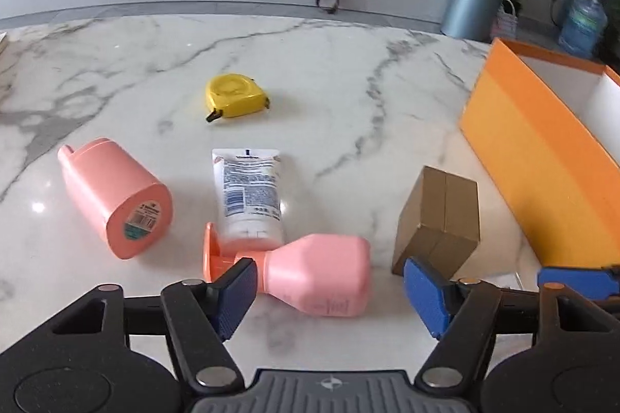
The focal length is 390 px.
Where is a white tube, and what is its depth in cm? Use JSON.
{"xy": [250, 223], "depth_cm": 24.7}
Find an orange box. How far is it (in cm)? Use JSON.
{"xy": [599, 184], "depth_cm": 24.2}
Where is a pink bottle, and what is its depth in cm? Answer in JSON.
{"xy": [124, 202], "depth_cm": 20.9}
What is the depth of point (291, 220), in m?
0.291
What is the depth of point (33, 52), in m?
0.401
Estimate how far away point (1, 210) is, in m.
0.234
